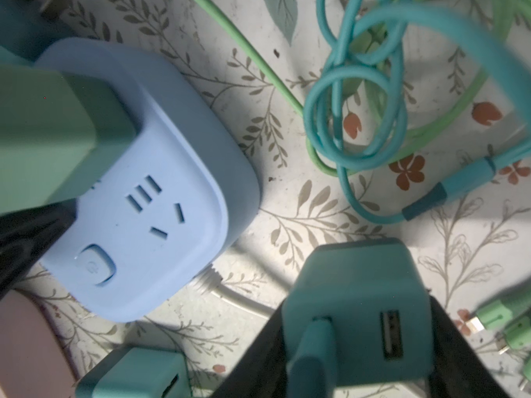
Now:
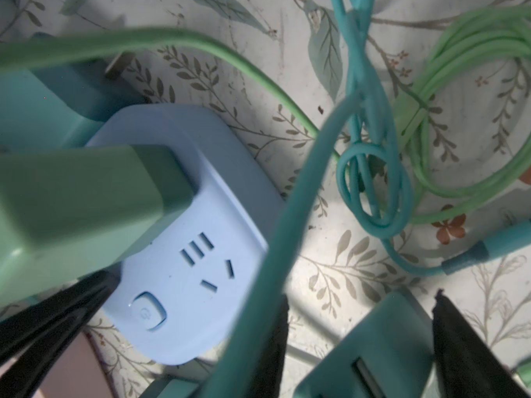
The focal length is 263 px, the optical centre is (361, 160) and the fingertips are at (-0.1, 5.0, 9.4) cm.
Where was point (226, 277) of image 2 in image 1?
[176, 222]
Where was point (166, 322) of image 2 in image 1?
[115, 276]
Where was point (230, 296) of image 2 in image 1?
[182, 242]
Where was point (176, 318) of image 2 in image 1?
[126, 271]
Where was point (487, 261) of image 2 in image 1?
[445, 204]
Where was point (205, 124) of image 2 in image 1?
[151, 63]
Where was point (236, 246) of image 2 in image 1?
[185, 187]
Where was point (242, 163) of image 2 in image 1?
[192, 106]
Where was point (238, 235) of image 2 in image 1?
[187, 175]
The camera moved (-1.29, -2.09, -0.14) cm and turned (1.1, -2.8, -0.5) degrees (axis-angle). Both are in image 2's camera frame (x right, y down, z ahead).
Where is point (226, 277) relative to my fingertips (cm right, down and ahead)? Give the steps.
In image 1: (176, 222)
Lens distortion: small
Without the rotation = (176, 222) rotated by (-1.1, 2.8, 0.5) degrees = (193, 224)
Shift in y = 224 − 277 = -53 px
Pixels from centre = 224 − 160 = 64 px
Depth = (focal length × move down − pixels from centre × move ahead) / shift = (263 × (-2.09) − 64 × (-0.14)) / (-53) = (-549.67 − (-8.96)) / (-53) = -540.71 / (-53) = 10.2 cm
Right of the camera ≈ -5.2 cm
Down from the camera ≈ 4.3 cm
Offset = (right, down, depth) − fingertips = (-5.2, 4.3, 10.2) − (-0.1, 5.0, 9.4) = (-5.1, -0.7, 0.8) cm
Is that point where the fingertips would close? no
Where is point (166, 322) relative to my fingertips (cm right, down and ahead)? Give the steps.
In image 1: (115, 276)
Lens distortion: small
Without the rotation = (115, 276) rotated by (-1.1, 2.8, 0.5) degrees = (135, 275)
Shift in y = 275 − 322 = -47 px
Pixels from centre = 275 − 160 = 115 px
Depth = (focal length × move down − pixels from centre × move ahead) / shift = (263 × (-2.09) − 115 × (-0.14)) / (-47) = (-549.67 − (-16.1)) / (-47) = -533.57 / (-47) = 11.4 cm
Right of the camera ≈ -8.5 cm
Down from the camera ≈ 6.6 cm
Offset = (right, down, depth) − fingertips = (-8.5, 6.6, 11.4) − (-0.1, 5.0, 9.4) = (-8.4, 1.6, 2.0) cm
Is that point where the fingertips would close? no
